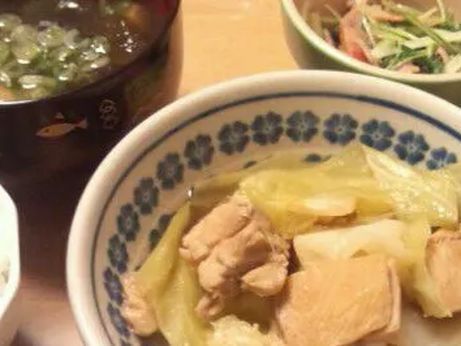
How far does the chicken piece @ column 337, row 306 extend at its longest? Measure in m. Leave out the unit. 0.036
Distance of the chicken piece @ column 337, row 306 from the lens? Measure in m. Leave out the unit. 0.331
